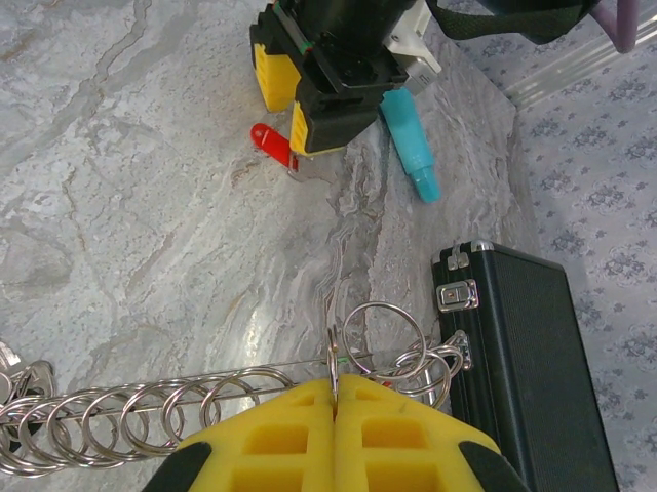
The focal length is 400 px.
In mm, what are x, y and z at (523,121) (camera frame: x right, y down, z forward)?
(374, -243, 772)

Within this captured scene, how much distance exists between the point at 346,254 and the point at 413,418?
0.883ft

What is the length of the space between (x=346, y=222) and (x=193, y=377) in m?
0.181

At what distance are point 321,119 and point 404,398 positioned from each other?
203 millimetres

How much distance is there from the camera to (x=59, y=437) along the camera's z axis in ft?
0.582

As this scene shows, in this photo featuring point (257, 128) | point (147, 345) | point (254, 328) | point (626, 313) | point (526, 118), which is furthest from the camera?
point (526, 118)

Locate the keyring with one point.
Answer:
(206, 394)

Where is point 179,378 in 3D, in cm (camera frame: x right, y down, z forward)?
(-8.2, 7.2, 21.8)

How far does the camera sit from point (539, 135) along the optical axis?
0.738 metres

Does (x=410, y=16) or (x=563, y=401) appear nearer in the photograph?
(x=410, y=16)

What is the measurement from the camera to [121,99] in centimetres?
24.5

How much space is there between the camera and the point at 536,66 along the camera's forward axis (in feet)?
2.389

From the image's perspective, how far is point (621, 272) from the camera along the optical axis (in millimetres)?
575

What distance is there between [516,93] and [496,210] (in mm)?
344

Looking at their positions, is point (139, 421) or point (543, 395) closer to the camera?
point (139, 421)

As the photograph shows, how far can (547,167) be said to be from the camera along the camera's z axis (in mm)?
707

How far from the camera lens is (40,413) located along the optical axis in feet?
0.573

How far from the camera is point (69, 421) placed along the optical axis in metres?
0.185
